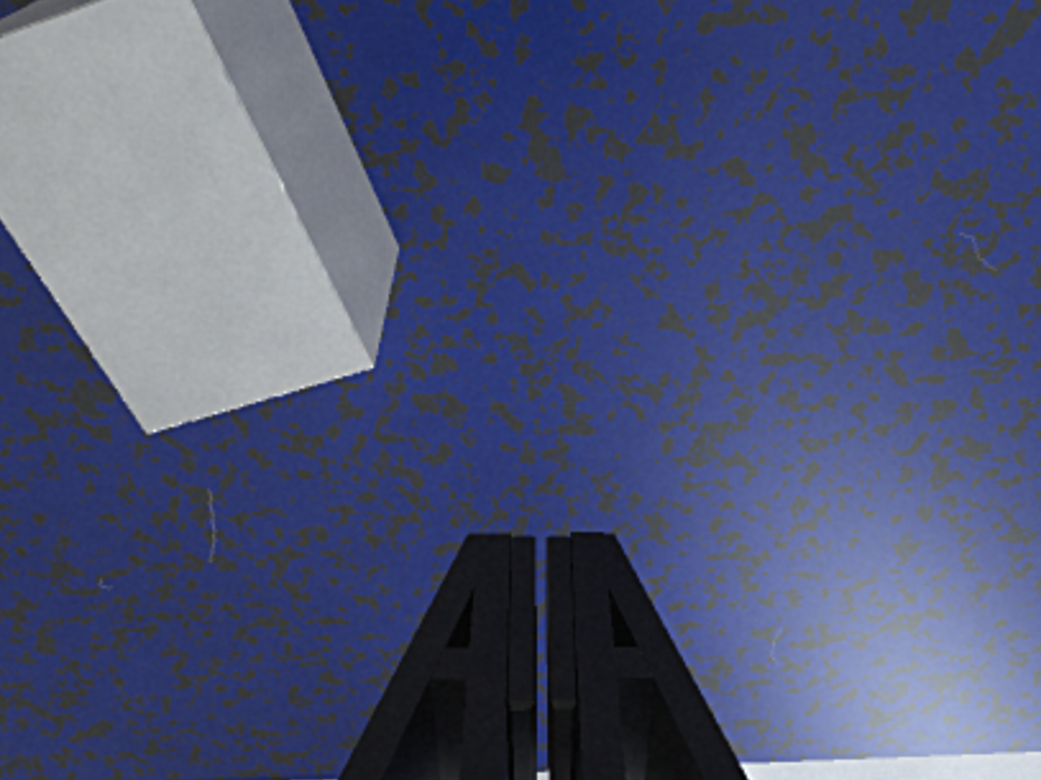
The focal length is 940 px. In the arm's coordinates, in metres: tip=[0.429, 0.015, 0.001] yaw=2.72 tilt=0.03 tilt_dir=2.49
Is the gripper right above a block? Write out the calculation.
Block: at (177, 177)
Spot straight below the gripper: (523, 222)
Offset right in the picture ~ -0.042 m
Offset up in the picture ~ 0.024 m
Picture right, in the arm's axes = (cos(yaw), sin(yaw)) = (cos(2.72), sin(2.72)) = (-0.912, 0.409)
Picture up, in the arm's axes = (-sin(yaw), cos(yaw)) = (-0.409, -0.912)
Move = offset right * picture right + offset up * picture up = -0.042 * (-0.912, 0.409) + 0.024 * (-0.409, -0.912) = (0.028, -0.039) m
Target = tip + move = (0.429, 0.015) + (0.028, -0.039) = (0.457, -0.024) m
Length of the move = sqrt(0.028**2 + (-0.039)**2) = 0.048 m
Lined up (within 0.02 m)? 0.048 >= 0.02, so no
